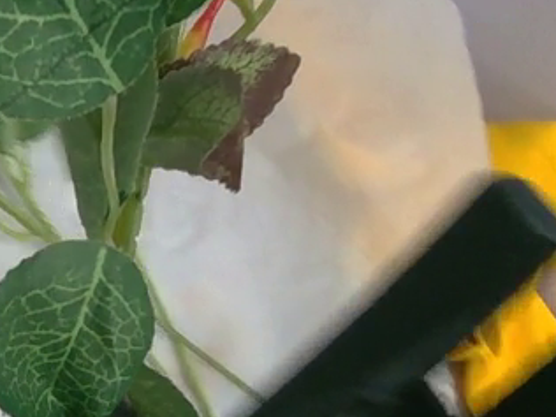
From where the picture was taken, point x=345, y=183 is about 61.6 centimetres away.
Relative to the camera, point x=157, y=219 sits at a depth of 53.7 centimetres.
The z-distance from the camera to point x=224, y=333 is 56.0 centimetres.
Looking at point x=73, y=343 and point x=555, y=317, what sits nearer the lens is point x=73, y=343.
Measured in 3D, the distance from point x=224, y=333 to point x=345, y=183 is 15.1 centimetres.
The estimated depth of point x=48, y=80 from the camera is 9.8 centimetres.
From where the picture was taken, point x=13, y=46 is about 9.5 centimetres away.
